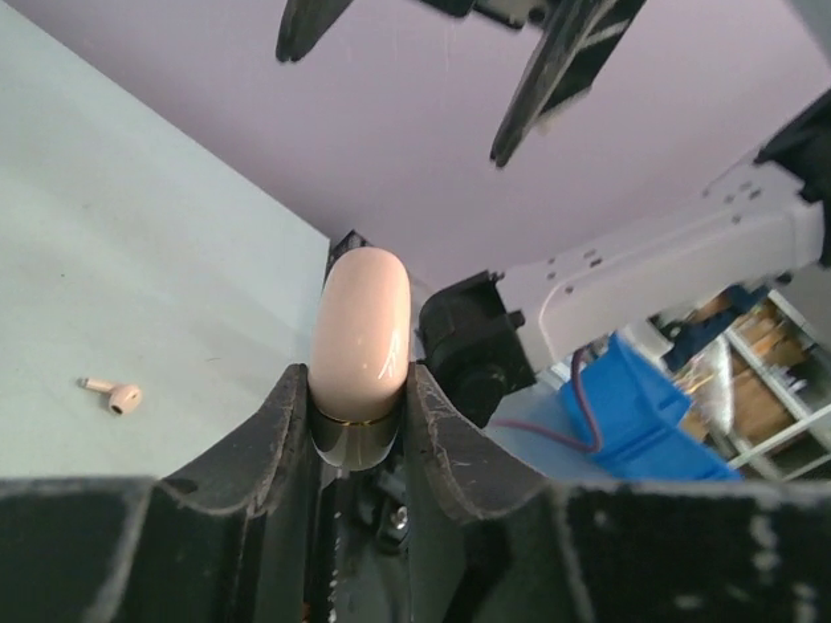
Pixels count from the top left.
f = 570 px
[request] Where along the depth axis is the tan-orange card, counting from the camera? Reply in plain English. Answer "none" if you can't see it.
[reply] none
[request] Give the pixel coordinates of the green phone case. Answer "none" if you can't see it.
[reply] none
[request] I'd like the real length of the pinkish-beige charging case, please. Reply in plain English. Answer "none" if you can't see it.
[reply] 53 mm, roughly.
